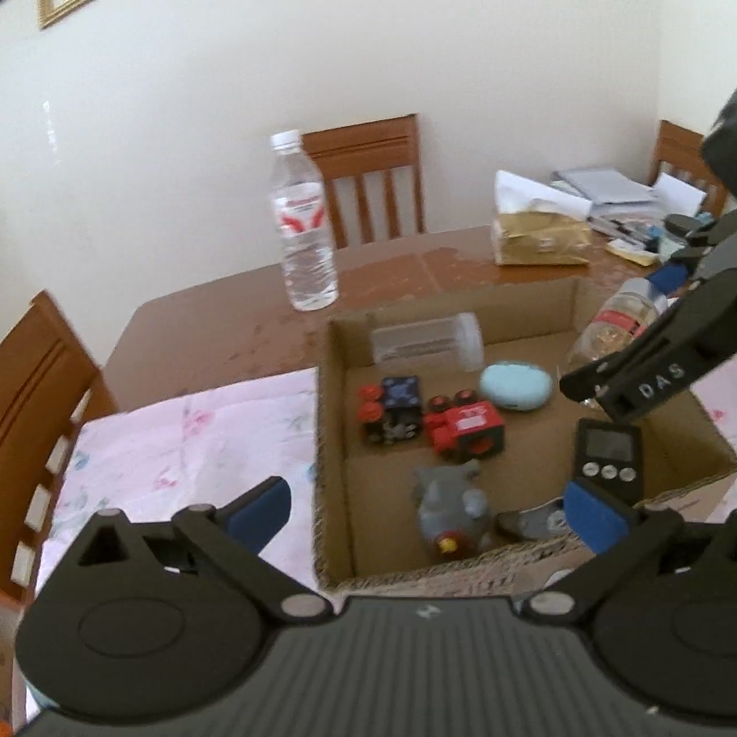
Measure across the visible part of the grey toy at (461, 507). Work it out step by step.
Real size ≈ 3.8 cm
Edge pixels: (418, 518), (487, 501)
Size in pixels = sqrt((487 - 418)^2 + (518 - 501)^2) = 71 px
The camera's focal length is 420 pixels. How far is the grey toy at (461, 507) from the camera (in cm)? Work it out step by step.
Depth = focal length * real size / size in pixels = 420 * 3.8 / 71 = 22.5 cm
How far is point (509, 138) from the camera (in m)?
1.165
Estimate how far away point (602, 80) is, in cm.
106.9
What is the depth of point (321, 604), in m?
0.060
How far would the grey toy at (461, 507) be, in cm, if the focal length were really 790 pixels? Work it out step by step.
Depth = focal length * real size / size in pixels = 790 * 3.8 / 71 = 42.3 cm
